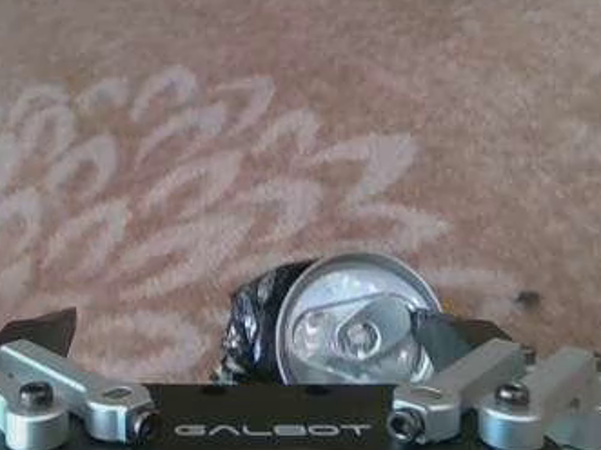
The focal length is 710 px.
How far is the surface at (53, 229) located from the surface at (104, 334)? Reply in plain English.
Somewhere around 3.0 inches.
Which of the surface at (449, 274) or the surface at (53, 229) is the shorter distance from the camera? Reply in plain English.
I'd say the surface at (449, 274).
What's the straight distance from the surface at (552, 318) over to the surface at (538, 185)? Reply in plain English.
Approximately 2.8 inches.
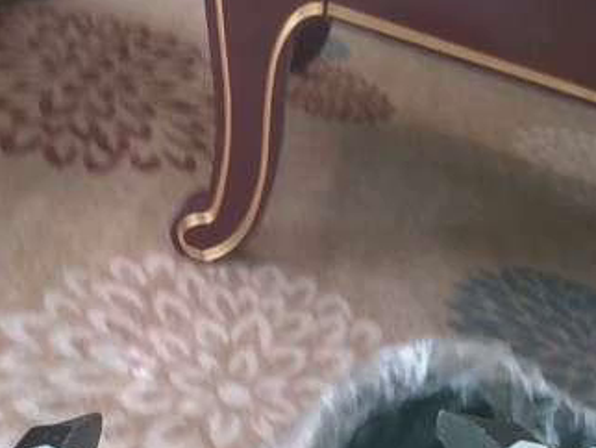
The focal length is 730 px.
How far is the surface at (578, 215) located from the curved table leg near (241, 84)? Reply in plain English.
Somewhere around 30.7 inches.
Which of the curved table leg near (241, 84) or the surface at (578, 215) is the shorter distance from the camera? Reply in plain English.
I'd say the curved table leg near (241, 84).
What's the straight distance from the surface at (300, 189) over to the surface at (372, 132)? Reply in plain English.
Approximately 11.9 inches.
